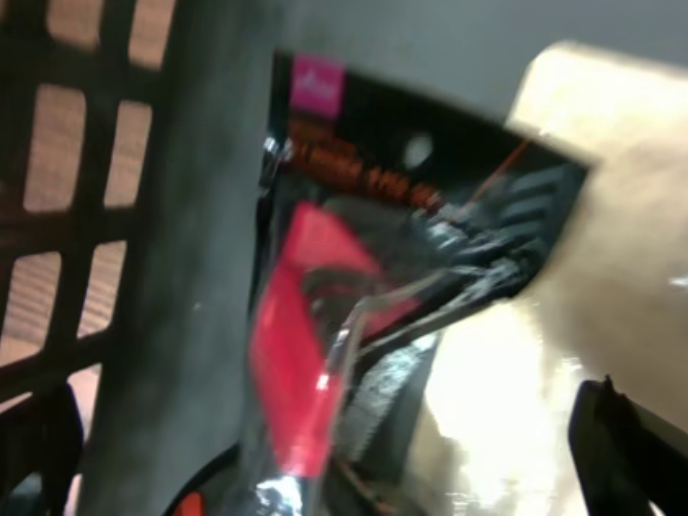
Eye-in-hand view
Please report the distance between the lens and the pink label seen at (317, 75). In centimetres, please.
I'd say 13 cm.
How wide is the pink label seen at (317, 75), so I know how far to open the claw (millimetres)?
I'd say 13 mm.
